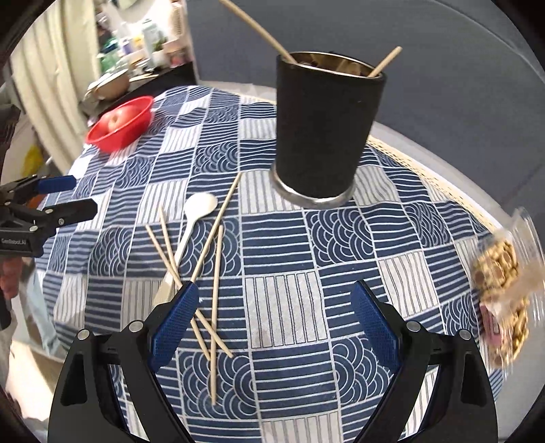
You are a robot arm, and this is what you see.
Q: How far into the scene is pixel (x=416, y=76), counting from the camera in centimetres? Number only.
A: 22.8
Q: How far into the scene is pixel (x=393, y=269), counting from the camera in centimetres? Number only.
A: 20.7
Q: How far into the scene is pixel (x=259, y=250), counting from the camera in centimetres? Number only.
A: 22.3
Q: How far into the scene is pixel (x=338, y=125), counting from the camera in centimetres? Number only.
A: 16.1
